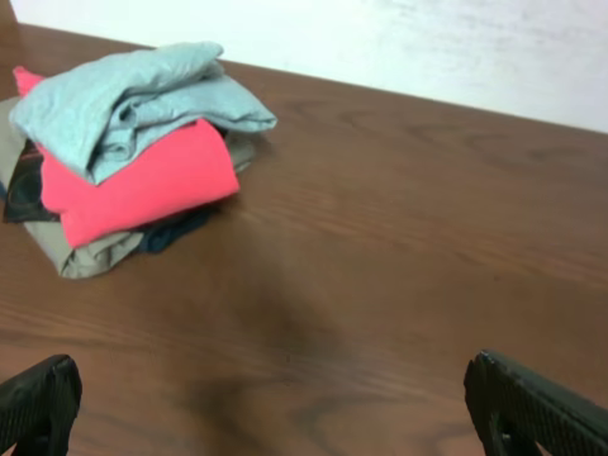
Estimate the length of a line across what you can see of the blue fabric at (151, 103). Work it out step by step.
Real size ≈ 21.7 cm
Opposite edges: (35, 141), (231, 78)
Apparent size = √((231 − 35)² + (141 − 78)²) = 206 px
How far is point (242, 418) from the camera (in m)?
0.363
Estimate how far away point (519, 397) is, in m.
0.076
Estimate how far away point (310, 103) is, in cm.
66.7
